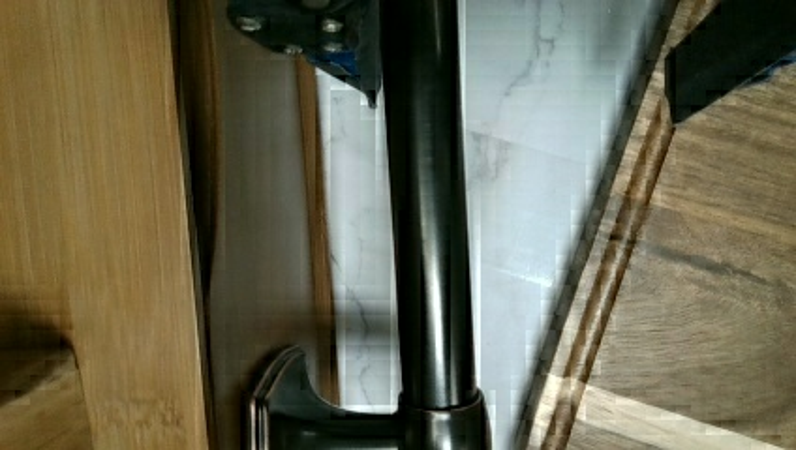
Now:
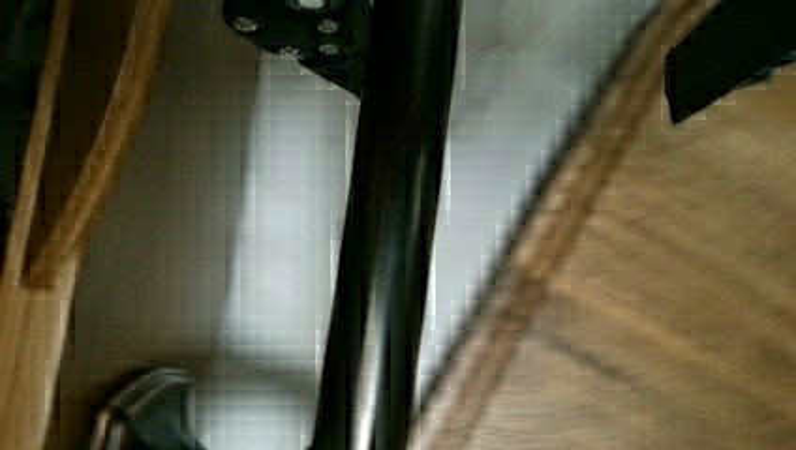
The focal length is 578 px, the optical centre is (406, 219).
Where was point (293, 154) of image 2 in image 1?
hidden
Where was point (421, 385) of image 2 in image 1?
[543, 309]
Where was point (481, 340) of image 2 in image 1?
[593, 264]
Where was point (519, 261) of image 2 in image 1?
[617, 189]
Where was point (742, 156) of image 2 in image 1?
out of view
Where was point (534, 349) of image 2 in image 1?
[645, 261]
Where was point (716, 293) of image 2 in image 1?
out of view
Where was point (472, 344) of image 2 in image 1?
[585, 268]
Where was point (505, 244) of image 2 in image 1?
[602, 174]
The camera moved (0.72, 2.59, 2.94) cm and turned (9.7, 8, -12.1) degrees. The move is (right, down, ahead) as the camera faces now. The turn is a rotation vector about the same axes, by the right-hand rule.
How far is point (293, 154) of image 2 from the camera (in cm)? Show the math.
In image 1: hidden, so can't triangulate
Depth by eye ≈ 21.2 cm
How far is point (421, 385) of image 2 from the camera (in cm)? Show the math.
In image 1: (543, 309)
Lens distortion: small
With the camera's turn undone = (543, 309) rotated by (-9.7, -8, 12.1) degrees = (432, 429)
Disparity in y = 429 - 385 = 44 px
Pixels from centre = 429 - 219 = 210 px
Depth = (focal length × move down - pixels from centre × move ahead) / disparity = (578 × 2.59 - 210 × 2.94) / 44 = (1497.02 - 617.4) / 44 = 879.62 / 44 = 20.0 cm
